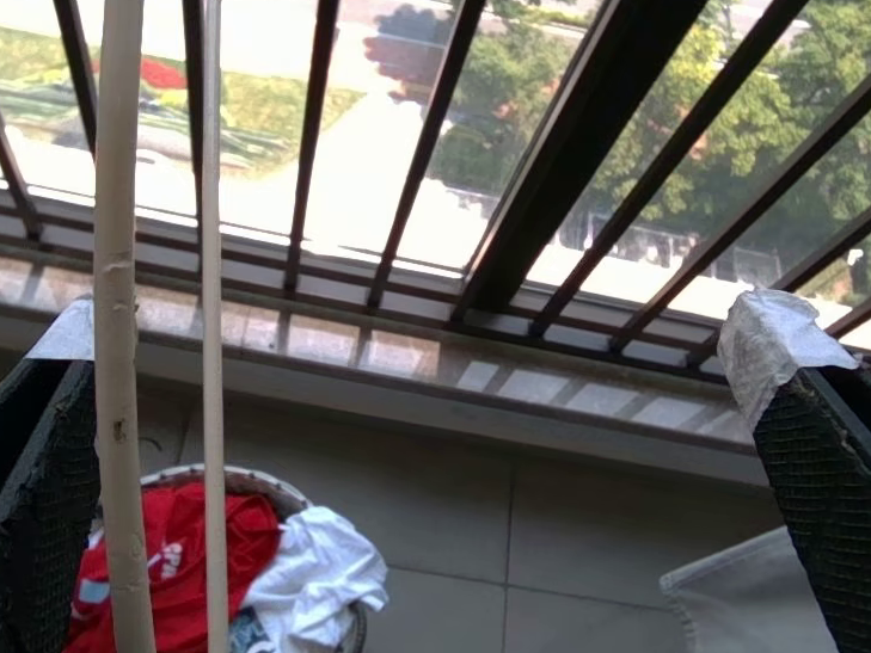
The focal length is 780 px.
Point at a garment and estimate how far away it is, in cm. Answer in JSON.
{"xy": [326, 572], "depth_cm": 94.5}
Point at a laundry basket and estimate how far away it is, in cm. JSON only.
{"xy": [247, 480], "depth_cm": 101.3}
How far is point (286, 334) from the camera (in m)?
1.17
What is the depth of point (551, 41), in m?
0.74
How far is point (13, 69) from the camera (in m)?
0.86
